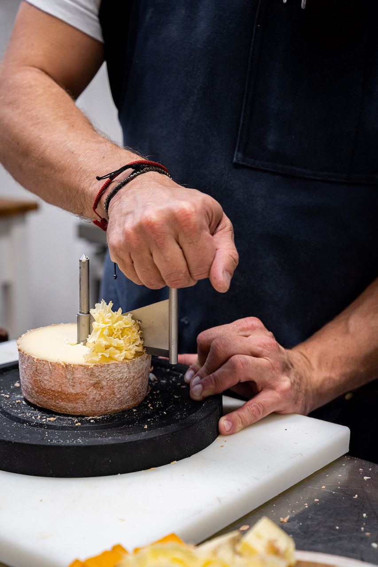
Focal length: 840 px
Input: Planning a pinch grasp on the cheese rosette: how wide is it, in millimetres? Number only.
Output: 47
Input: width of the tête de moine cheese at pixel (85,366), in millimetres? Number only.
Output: 111
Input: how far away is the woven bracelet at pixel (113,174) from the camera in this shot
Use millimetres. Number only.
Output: 717
